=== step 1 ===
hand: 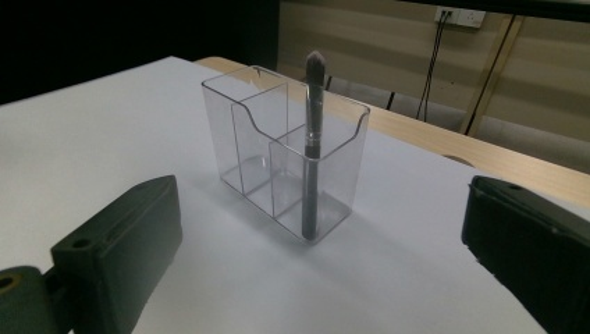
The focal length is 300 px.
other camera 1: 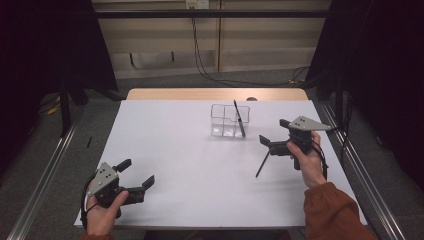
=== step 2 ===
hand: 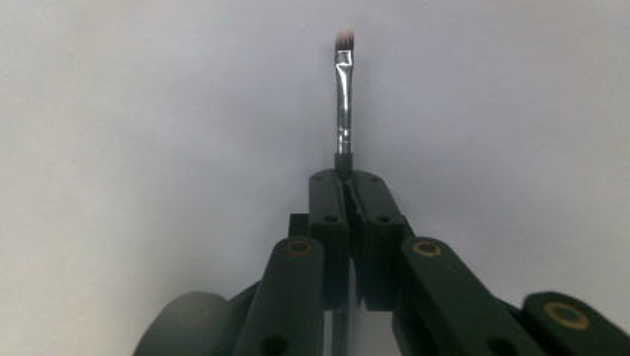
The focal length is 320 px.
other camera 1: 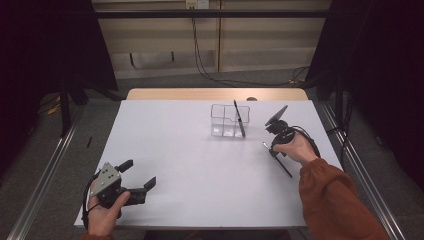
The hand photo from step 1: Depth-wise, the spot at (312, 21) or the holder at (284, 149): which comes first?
the holder at (284, 149)
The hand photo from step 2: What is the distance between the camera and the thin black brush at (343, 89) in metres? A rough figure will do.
roughly 0.10 m
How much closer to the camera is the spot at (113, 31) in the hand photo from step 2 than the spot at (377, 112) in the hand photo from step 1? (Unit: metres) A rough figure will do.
0.36 m
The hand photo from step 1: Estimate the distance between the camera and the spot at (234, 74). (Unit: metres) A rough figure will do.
roughly 0.27 m
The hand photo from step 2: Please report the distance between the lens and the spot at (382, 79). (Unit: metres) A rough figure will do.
roughly 0.11 m
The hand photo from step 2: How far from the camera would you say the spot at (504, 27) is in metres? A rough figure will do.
roughly 0.10 m
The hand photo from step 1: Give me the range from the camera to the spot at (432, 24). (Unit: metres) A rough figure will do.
roughly 1.22 m
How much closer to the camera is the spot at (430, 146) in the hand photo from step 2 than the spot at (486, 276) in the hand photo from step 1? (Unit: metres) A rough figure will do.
0.11 m
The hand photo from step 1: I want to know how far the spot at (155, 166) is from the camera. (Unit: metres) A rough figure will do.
roughly 0.32 m
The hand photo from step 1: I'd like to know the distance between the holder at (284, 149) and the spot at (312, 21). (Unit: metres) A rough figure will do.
roughly 1.50 m
